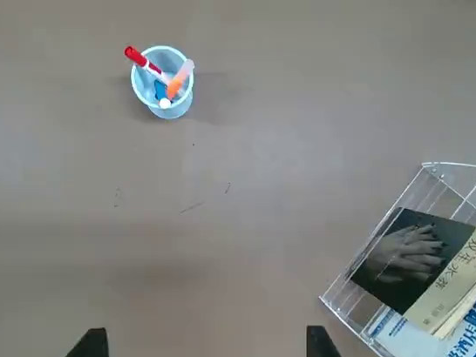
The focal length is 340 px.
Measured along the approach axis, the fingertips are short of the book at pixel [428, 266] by 32.9 cm.
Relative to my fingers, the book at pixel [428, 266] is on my right.
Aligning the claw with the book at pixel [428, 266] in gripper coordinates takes 29.8 cm right and 6.5 cm down.
